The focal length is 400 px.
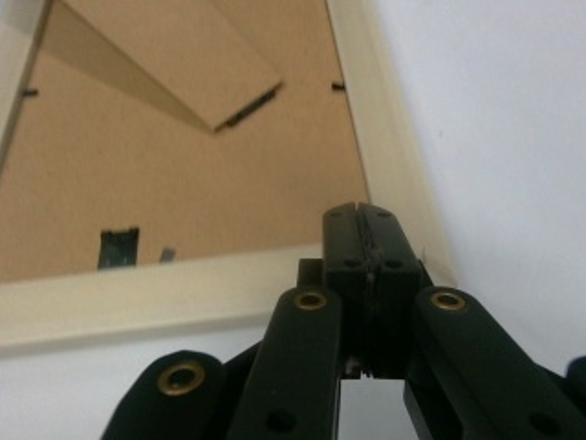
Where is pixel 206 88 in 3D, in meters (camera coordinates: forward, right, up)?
(0.185, -0.040, 0.060)

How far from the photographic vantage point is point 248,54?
0.192 meters

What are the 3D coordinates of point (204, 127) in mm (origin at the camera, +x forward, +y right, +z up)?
(186, -41, 43)

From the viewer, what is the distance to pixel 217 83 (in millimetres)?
186

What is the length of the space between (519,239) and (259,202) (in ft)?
0.353

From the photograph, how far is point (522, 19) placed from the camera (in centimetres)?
21.4

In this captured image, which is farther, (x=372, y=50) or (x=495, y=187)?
(x=372, y=50)

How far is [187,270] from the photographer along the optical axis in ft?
0.519

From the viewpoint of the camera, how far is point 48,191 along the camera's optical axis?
0.178 m

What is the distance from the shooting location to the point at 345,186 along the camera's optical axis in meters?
0.171

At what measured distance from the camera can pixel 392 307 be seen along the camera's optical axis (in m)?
0.076

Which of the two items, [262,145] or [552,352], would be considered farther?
[262,145]

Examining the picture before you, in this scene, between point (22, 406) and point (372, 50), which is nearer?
point (22, 406)

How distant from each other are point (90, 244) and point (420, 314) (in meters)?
0.143

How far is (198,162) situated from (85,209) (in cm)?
5.1

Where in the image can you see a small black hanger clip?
(118,248)

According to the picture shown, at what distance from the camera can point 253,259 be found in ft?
0.513

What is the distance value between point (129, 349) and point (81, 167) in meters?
0.084
